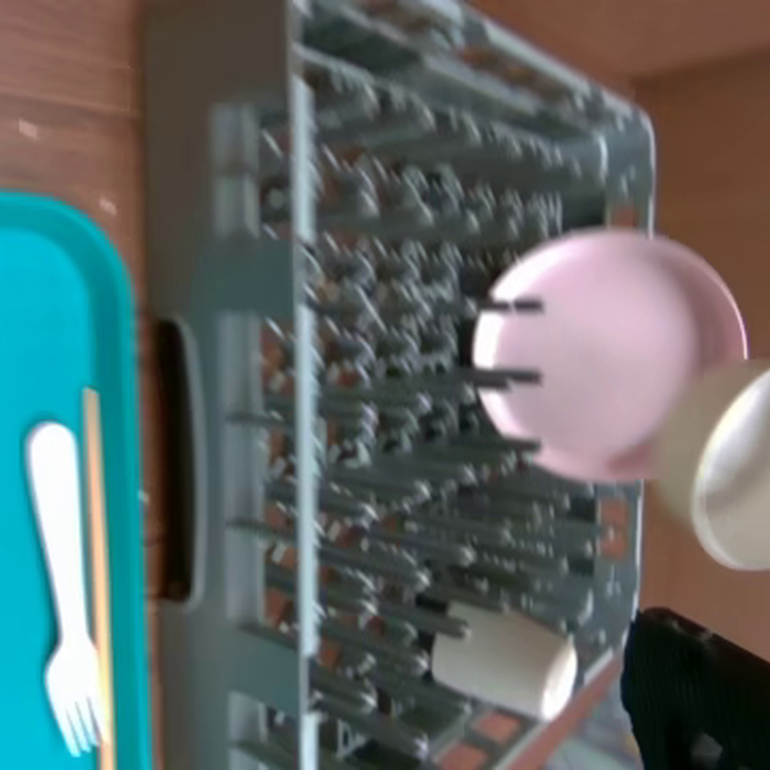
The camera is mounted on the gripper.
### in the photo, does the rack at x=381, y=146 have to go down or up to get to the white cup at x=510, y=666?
down

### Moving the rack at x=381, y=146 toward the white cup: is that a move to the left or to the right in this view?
right

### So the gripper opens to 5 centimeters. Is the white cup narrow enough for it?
no

